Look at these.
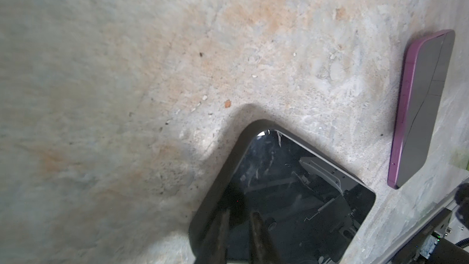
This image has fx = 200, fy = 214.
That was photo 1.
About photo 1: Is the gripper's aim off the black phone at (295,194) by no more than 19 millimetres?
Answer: No.
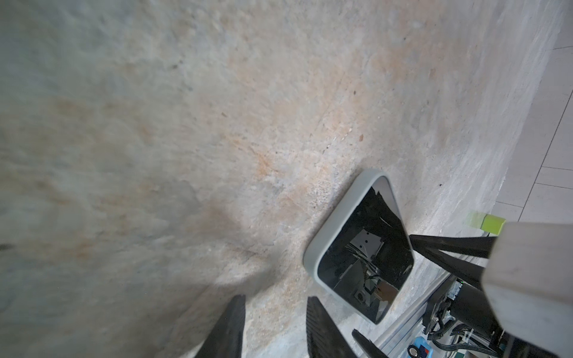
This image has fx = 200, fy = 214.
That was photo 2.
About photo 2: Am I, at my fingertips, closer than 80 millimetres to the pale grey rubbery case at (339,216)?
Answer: Yes.
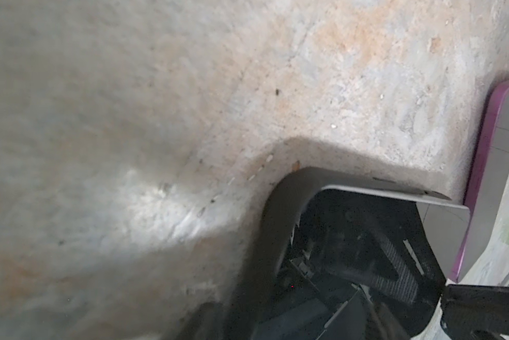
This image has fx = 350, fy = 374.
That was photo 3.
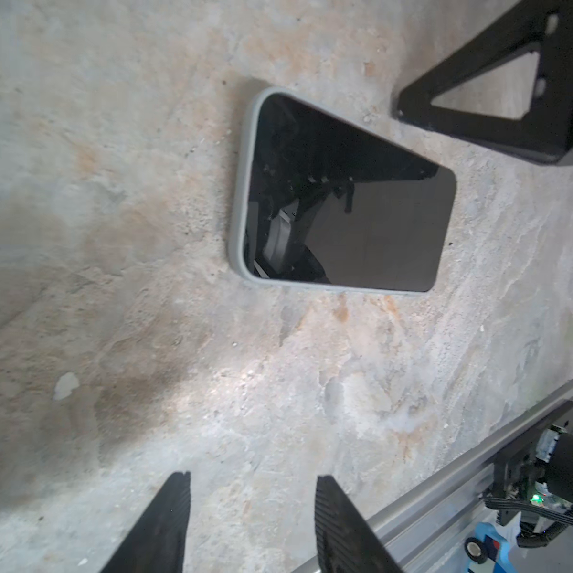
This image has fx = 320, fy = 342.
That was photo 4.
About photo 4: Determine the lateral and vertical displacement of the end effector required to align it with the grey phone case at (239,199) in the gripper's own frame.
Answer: Left 5 millimetres; up 64 millimetres.
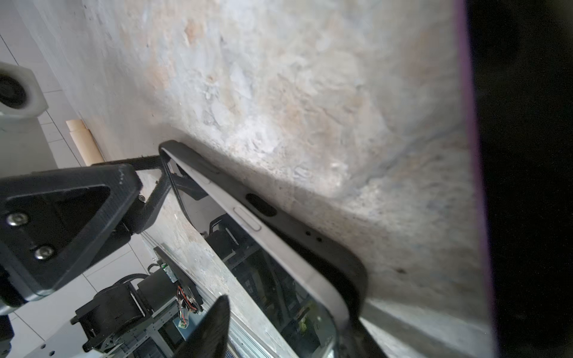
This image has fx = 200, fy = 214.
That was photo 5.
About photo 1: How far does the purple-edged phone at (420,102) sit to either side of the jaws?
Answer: Right 174 millimetres.
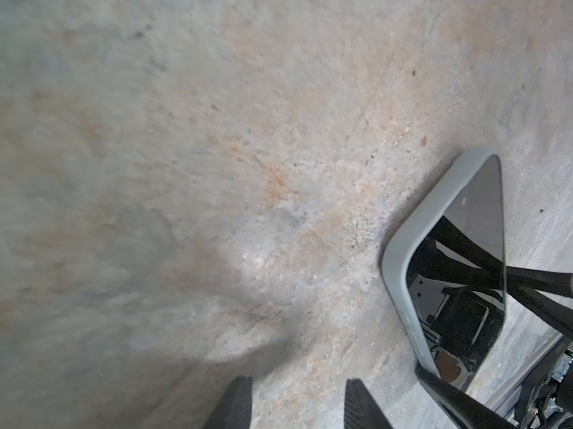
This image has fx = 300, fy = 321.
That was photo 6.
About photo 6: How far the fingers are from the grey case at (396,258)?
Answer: 57 millimetres.
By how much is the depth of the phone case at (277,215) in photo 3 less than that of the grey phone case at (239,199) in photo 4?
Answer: 38 millimetres.
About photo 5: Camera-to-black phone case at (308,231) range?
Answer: 86 millimetres.
